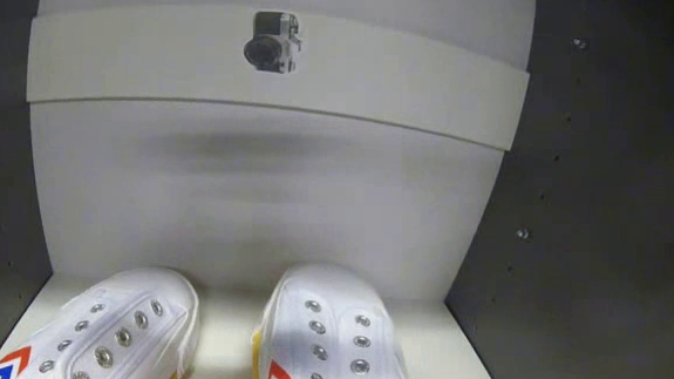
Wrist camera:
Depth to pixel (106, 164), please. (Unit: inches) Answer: 9.0 inches
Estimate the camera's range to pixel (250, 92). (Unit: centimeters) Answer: 23.2 centimeters
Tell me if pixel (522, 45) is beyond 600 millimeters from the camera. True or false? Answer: false
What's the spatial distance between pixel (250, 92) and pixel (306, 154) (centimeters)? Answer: 5.9 centimeters
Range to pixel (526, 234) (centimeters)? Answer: 24.2 centimeters
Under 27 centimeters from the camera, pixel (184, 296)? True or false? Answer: true
